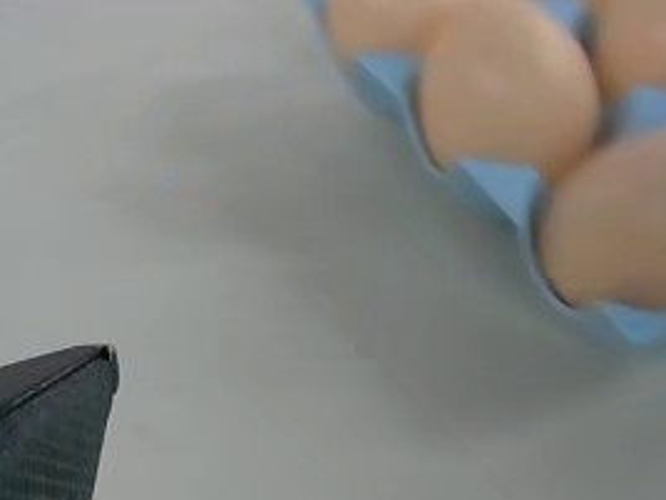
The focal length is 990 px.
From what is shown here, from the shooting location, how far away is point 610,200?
0.606ft

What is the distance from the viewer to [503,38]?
0.208 meters

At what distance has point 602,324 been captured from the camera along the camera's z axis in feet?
0.595

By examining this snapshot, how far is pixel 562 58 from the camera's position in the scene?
0.207 metres

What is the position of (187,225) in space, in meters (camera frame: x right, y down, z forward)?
(-0.034, -0.006, 0.233)

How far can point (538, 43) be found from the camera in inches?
8.15

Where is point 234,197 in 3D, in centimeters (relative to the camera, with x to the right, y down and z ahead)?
(-2.4, -1.2, 23.9)

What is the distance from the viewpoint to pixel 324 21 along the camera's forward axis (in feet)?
0.799

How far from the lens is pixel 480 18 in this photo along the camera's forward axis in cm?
21.2

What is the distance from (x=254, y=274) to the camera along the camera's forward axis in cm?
22.0

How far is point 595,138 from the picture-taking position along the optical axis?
212mm
